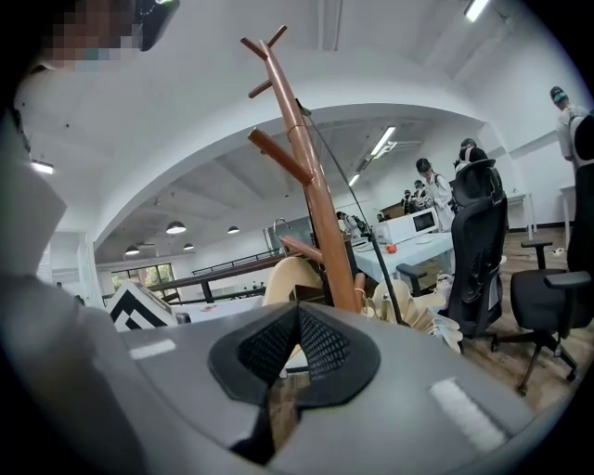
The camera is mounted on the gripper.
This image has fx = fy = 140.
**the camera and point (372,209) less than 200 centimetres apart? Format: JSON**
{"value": false}

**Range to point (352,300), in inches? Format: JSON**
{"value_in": 6.6}

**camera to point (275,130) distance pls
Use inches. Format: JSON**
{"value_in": 44.8}

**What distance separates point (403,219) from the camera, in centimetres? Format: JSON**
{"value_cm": 124.6}

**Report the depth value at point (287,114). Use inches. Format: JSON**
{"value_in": 7.3}

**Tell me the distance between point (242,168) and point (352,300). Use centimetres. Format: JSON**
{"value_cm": 420.8}

